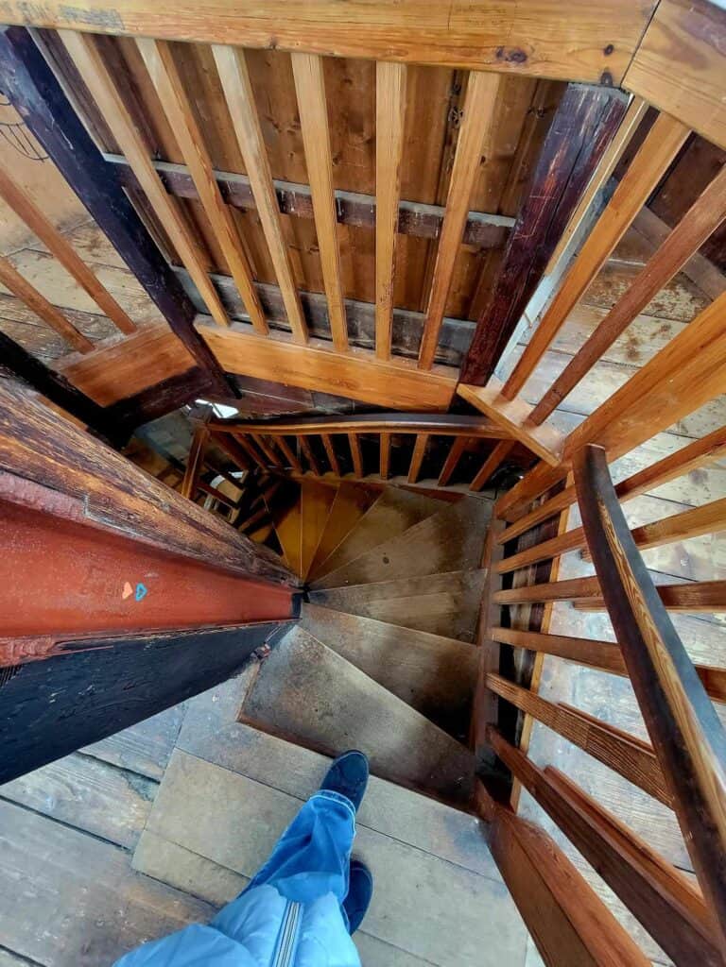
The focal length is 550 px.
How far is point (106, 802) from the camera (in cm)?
163.4
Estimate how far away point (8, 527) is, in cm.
70.6
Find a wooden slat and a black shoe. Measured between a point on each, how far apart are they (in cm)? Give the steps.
Wooden slat: at (258, 175), depth ≈ 118.5 cm
Black shoe: at (358, 894), depth ≈ 151.7 cm
Offset across the image ≈ 180.9 cm
Depth offset = 151.7 − 118.5 = 33.2 cm
Straight-line distance = √(offset across the image² + depth offset²) = √(180.9² + 33.2²) = 183.9 cm
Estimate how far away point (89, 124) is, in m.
1.29
